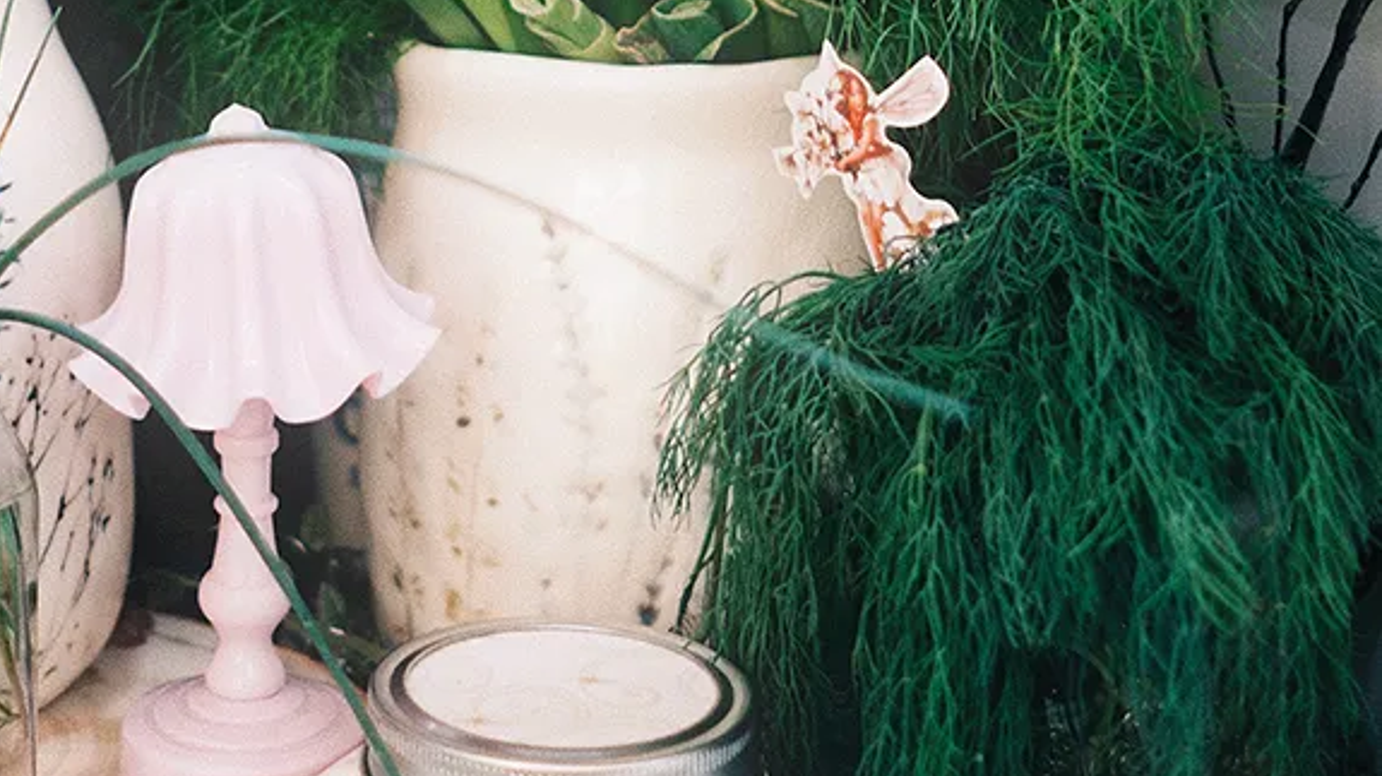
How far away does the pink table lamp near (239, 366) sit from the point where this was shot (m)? 0.747 m
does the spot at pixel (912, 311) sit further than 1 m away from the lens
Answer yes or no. no
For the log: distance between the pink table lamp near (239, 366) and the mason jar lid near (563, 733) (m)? 0.108 m
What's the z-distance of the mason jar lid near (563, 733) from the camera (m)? 0.704 m
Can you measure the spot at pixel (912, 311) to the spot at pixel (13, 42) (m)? 0.220 m
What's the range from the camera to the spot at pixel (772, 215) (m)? 0.785 m
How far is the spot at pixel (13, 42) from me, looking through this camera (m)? 0.799 m
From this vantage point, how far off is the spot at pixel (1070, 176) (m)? 0.746 m
